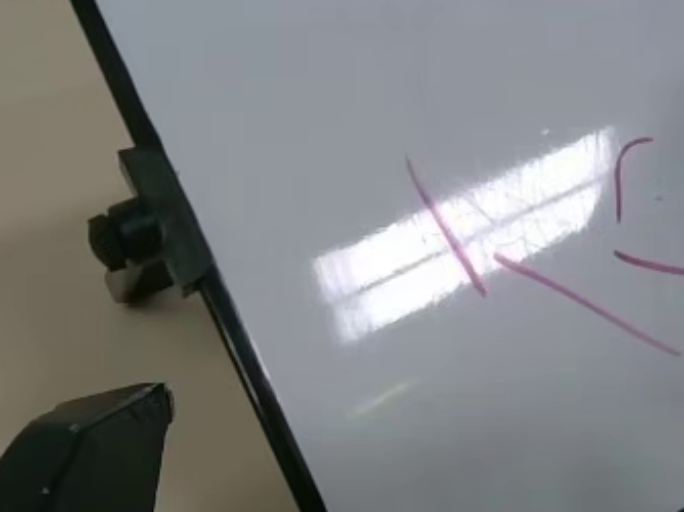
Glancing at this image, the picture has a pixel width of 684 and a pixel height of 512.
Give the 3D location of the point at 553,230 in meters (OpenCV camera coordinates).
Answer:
(0.052, -0.006, 0.197)

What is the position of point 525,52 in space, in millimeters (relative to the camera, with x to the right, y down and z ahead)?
(47, -52, 210)

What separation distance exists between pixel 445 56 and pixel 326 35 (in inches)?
1.17

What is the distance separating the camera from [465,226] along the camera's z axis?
193 mm

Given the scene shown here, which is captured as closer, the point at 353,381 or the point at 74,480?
the point at 74,480

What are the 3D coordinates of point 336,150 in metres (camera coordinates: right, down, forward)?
(-0.001, -0.024, 0.192)

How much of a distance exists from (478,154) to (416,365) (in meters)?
0.06

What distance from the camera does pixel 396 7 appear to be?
20.6cm

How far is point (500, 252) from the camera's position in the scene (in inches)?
7.58

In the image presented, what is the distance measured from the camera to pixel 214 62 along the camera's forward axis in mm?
193

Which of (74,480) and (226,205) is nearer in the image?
(74,480)

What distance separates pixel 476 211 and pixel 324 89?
4.6cm

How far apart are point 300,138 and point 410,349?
0.181 ft

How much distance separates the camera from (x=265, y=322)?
178 millimetres

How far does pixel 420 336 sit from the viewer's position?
0.18m

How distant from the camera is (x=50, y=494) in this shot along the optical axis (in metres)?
0.07

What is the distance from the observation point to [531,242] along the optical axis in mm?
195

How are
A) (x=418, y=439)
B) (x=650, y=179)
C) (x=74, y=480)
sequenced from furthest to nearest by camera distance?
1. (x=650, y=179)
2. (x=418, y=439)
3. (x=74, y=480)

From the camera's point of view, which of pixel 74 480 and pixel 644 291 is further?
pixel 644 291

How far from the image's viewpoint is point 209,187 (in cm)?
18.4

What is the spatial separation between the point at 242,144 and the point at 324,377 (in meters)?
0.06

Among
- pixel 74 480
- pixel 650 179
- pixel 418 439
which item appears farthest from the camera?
pixel 650 179
